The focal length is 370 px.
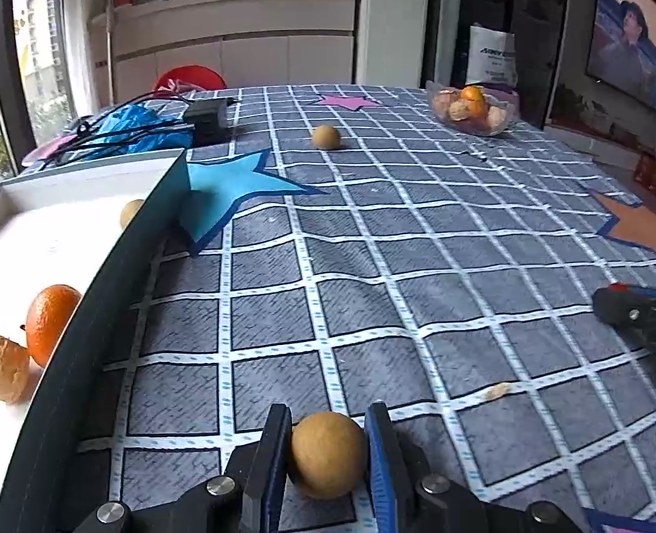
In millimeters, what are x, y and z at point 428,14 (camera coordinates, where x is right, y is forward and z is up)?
(433, 1306, 1132)

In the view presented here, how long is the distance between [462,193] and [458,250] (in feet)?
0.288

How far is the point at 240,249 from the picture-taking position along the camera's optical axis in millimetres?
211

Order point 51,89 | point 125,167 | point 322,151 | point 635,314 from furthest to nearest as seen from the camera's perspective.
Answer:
point 51,89
point 322,151
point 125,167
point 635,314

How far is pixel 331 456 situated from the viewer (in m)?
0.093

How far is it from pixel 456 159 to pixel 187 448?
1.135 ft

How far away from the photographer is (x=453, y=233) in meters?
0.233

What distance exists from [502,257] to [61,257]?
0.285 meters

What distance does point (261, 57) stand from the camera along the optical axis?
54.87 inches

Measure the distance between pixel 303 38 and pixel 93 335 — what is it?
1.620 m

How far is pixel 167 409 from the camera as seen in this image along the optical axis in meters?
0.125

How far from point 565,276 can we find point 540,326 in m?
0.062

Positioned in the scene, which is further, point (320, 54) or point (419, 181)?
point (320, 54)

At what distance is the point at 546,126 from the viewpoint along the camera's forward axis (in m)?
2.021

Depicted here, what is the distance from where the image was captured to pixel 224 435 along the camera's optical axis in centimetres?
11.9

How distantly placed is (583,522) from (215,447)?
14.2 centimetres

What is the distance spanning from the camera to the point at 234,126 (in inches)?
16.35

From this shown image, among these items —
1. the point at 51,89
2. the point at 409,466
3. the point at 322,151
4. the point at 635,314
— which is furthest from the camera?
the point at 51,89

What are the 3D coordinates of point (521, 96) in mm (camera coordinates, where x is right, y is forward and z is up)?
(1182, 1903, 1107)

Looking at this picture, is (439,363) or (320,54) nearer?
(439,363)

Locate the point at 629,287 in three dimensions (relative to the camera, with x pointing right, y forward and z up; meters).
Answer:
(0.178, 0.163, -0.004)

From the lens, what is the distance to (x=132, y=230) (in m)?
0.172

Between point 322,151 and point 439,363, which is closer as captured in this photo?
point 439,363
